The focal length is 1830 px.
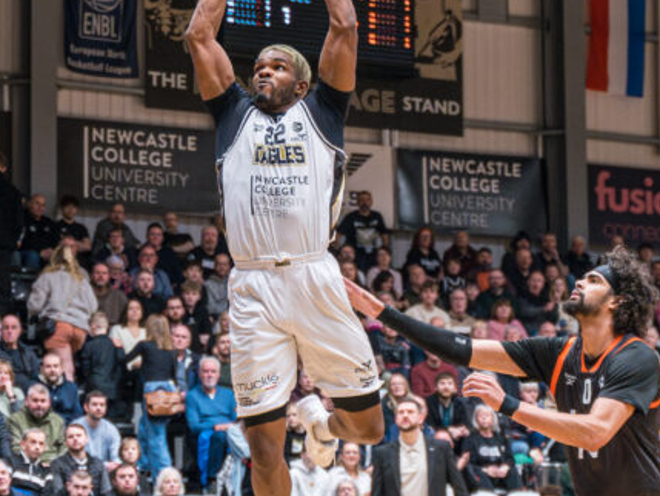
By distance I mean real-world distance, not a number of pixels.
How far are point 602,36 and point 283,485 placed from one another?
21896 millimetres

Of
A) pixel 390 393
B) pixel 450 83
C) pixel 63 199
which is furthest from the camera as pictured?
pixel 450 83

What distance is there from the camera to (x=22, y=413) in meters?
18.0

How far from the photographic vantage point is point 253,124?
8449 millimetres

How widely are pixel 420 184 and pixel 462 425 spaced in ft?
26.0

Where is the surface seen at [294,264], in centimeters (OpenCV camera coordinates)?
(-16, 7, 839)

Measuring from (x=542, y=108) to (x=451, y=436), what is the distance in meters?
10.4

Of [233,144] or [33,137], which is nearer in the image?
[233,144]

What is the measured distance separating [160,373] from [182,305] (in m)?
1.65

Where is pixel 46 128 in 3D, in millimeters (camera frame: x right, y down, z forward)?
(-3830, -1619, 24672)

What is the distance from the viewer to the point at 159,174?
25682 mm

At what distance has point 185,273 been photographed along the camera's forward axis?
896 inches

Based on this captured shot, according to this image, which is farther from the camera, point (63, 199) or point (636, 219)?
point (636, 219)

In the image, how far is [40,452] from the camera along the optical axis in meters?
17.3

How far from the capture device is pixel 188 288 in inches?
869

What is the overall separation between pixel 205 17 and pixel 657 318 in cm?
1826

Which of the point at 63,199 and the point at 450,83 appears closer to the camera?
the point at 63,199

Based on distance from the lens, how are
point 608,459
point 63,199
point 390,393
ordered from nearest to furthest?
point 608,459 → point 390,393 → point 63,199

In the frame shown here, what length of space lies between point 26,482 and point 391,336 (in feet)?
21.8

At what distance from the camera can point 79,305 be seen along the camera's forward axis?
827 inches

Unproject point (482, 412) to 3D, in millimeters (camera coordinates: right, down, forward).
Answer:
(1610, 1740, 19609)

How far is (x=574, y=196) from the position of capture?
93.1 feet

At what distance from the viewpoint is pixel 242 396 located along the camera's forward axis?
8467 millimetres
